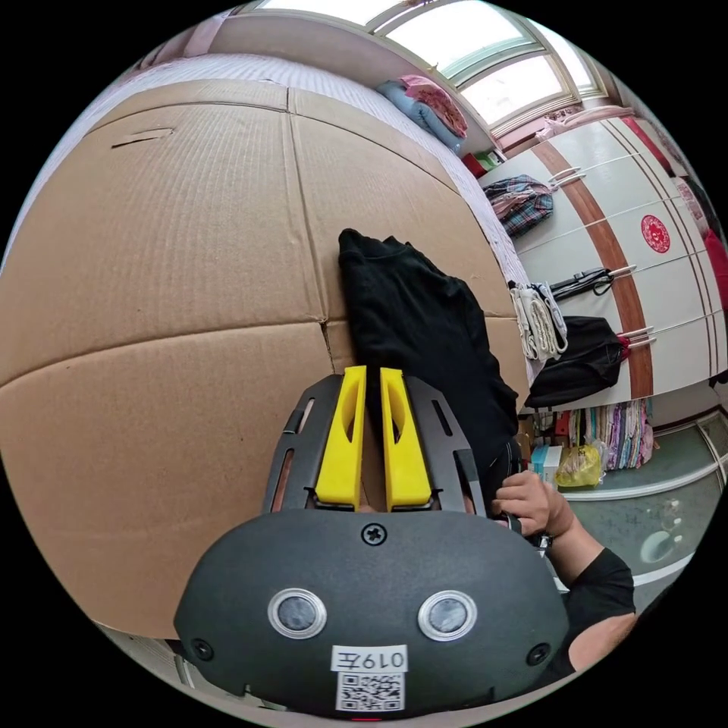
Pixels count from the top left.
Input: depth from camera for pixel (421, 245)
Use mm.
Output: 457
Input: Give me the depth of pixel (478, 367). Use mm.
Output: 414
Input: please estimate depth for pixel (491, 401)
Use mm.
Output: 406
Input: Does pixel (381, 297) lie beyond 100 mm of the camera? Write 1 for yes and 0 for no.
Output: 1
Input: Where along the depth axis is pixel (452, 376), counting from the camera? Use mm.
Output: 366
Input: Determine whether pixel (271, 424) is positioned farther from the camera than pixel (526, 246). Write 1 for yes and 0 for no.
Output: 0
